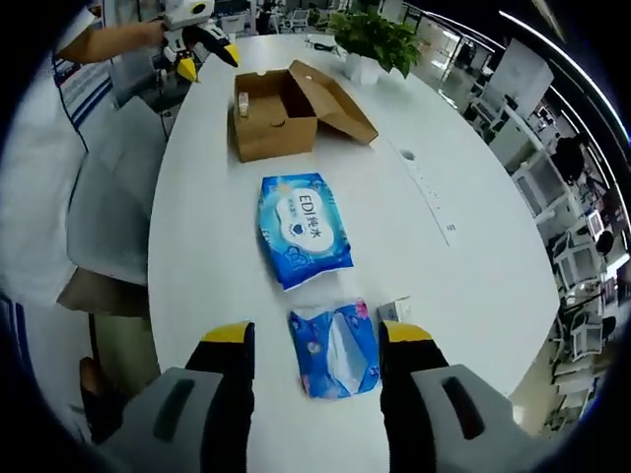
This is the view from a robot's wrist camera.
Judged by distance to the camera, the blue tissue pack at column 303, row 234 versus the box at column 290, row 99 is closer.
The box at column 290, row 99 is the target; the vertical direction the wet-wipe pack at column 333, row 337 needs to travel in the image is up.
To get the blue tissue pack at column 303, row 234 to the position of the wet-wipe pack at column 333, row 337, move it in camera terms 0.039 meters right, 0.121 meters down and 0.068 meters back.
